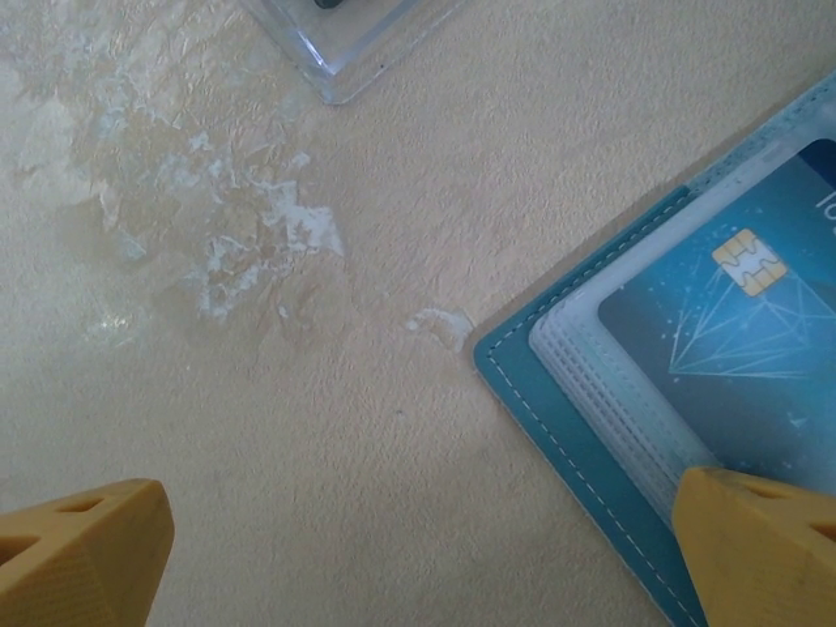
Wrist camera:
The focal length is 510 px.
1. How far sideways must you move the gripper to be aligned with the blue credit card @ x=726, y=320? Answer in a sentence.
In the left-right direction, the blue credit card @ x=726, y=320 is displaced from the claw by 58mm right.
